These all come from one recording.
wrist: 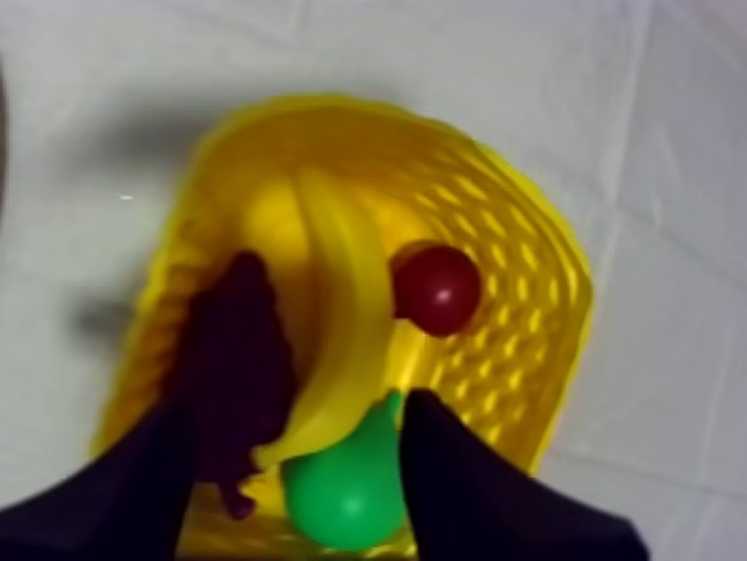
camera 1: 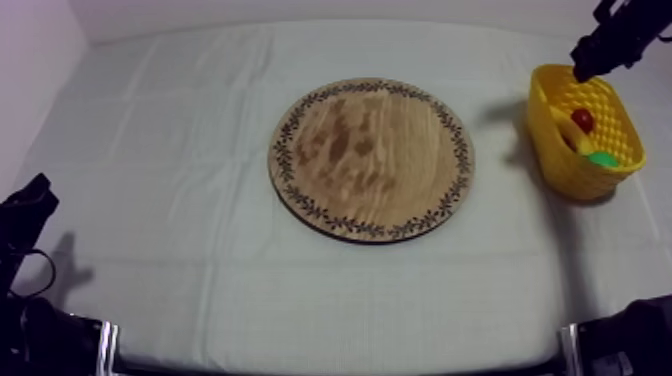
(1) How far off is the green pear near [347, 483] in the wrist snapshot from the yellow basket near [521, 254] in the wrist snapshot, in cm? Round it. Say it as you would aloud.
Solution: fourteen centimetres
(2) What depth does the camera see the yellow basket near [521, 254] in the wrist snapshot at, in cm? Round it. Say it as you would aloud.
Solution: twenty-six centimetres
